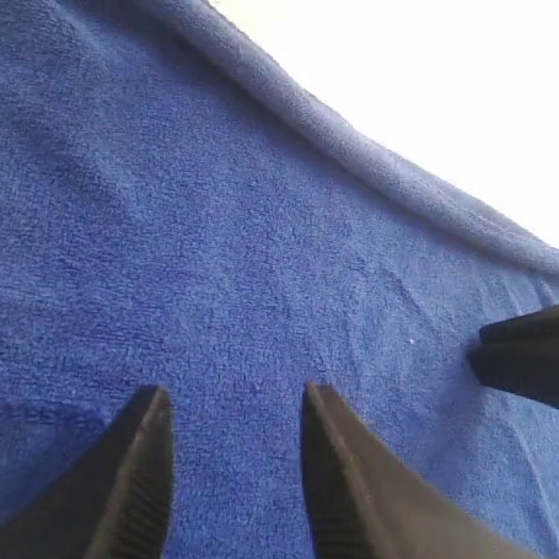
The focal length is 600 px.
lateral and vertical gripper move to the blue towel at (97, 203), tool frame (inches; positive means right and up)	-1.5, 1.1
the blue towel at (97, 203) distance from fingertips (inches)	3.3
